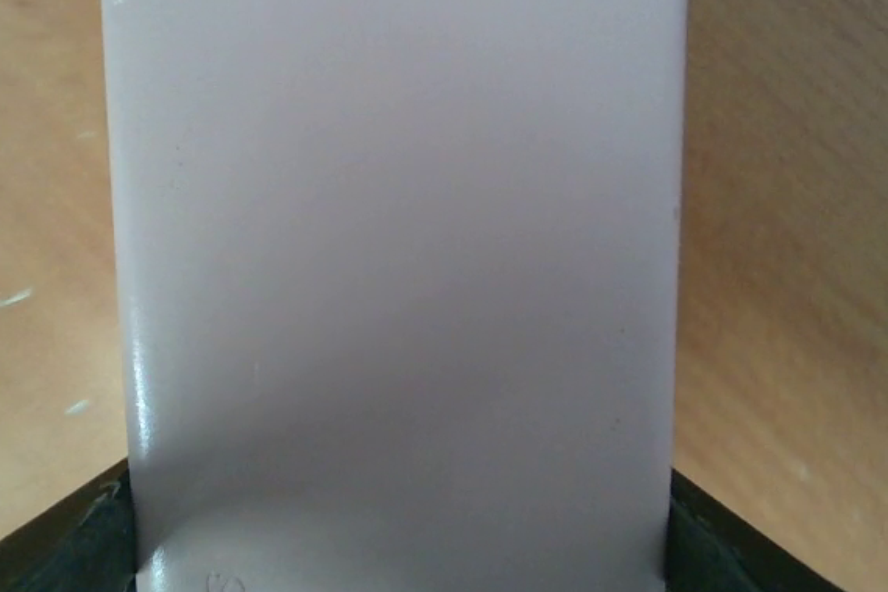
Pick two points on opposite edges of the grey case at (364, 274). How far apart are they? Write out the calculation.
Physical size ≈ 6.6 cm
Edges: (119, 274), (674, 274)
Size in pixels = 674 - 119 = 555 px
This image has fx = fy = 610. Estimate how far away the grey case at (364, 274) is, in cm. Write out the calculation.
Distance = focal length · physical size / size in pixels = 610 · 6.6 / 555 = 7.3 cm
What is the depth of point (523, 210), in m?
0.071
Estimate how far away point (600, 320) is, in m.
0.071
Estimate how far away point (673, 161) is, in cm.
7.0
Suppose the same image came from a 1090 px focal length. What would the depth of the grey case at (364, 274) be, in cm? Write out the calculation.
Distance = focal length · physical size / size in pixels = 1090 · 6.6 / 555 = 13.0 cm
